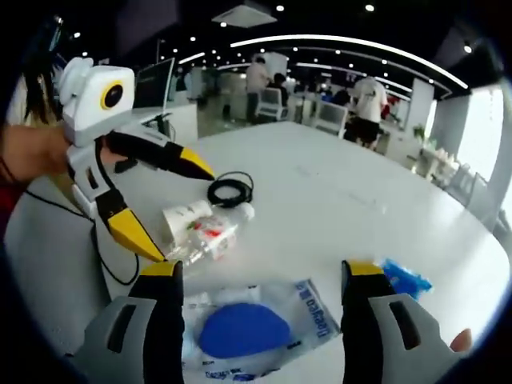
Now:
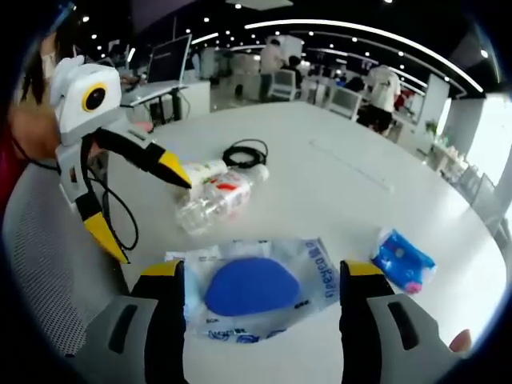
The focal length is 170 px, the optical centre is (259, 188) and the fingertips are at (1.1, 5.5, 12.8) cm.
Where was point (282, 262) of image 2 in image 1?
[272, 306]
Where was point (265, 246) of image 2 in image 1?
[254, 291]
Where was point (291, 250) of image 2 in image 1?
[281, 293]
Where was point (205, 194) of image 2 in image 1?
[189, 241]
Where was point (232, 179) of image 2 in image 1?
[216, 224]
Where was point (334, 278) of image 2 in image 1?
[326, 319]
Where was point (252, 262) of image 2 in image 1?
[242, 307]
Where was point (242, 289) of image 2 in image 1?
[234, 334]
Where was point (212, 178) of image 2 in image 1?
[196, 221]
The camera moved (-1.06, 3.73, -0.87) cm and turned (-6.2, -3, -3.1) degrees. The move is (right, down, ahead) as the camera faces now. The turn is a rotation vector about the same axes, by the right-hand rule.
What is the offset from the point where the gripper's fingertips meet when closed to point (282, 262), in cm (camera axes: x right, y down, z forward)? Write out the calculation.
Match in image 1: (272, 306)
Lens distortion: too large to triangulate
Estimated depth ≈ 20.3 cm
Right of the camera ≈ 3.0 cm
Down from the camera ≈ 9.6 cm
From the fingertips = (right, down, depth) - fingertips = (3.0, 9.6, 20.3) - (1.1, 5.5, 12.8) = (1.9, 4.1, 7.5) cm
Between the fingers? no
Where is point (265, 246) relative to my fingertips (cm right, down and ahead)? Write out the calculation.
Match in image 1: (254, 291)
Lens distortion: too large to triangulate
Estimated depth ≈ 21.9 cm
Right of the camera ≈ 0.8 cm
Down from the camera ≈ 7.8 cm
From the fingertips = (right, down, depth) - fingertips = (0.8, 7.8, 21.9) - (1.1, 5.5, 12.8) = (-0.3, 2.3, 9.1) cm
Between the fingers? no
